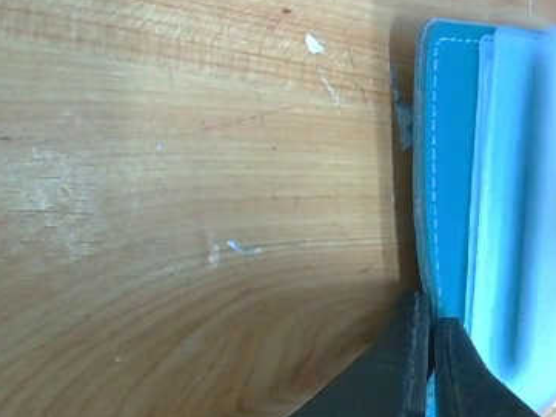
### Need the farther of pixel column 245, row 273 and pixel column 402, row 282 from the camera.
Pixel column 402, row 282

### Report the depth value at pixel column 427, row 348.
Around 4.9 inches

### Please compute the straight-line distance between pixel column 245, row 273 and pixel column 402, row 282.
Around 1.6 inches

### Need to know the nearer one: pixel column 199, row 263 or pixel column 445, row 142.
Pixel column 199, row 263

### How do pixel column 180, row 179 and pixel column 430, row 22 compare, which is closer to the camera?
Pixel column 180, row 179

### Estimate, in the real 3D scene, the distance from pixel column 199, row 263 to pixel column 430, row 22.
Around 2.7 inches

